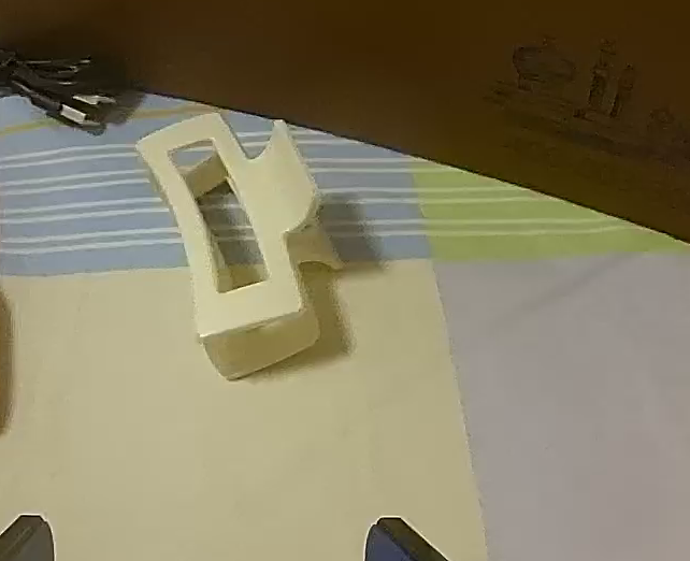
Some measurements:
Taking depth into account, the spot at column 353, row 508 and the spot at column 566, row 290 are 0.100 metres apart.
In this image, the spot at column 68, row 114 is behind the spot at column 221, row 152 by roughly 0.039 metres.
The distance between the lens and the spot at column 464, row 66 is 0.243 metres.
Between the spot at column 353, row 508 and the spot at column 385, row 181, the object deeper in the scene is the spot at column 385, row 181.
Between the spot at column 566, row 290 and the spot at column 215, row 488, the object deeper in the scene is the spot at column 566, row 290.
